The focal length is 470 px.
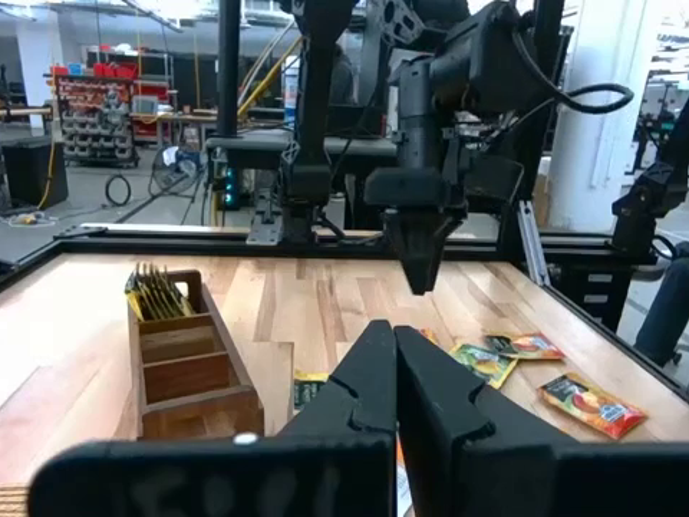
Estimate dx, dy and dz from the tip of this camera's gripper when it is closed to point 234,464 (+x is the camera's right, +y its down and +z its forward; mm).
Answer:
(-21, -4, -73)

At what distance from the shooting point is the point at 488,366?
0.43 m

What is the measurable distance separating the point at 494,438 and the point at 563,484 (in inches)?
0.88

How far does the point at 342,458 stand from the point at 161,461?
14mm

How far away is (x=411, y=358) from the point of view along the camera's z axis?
8.6cm

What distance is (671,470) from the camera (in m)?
0.04

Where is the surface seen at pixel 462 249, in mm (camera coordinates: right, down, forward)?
(186, -15, 727)

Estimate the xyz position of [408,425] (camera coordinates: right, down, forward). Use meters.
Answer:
(0.012, 0.030, 0.083)

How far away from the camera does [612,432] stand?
35.2cm

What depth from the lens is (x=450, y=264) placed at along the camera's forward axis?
26.73 inches

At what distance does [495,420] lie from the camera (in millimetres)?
63

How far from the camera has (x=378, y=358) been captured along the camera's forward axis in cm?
8.5

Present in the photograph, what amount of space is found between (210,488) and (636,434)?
0.41 metres

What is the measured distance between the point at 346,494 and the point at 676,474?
2.6cm

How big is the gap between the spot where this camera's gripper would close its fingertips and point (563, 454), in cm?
7.3

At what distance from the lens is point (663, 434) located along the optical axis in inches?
13.94

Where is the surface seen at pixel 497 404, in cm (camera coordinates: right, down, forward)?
(2.3, 2.1, 6.7)

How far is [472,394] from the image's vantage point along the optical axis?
7.0cm

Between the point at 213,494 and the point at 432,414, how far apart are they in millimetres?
41
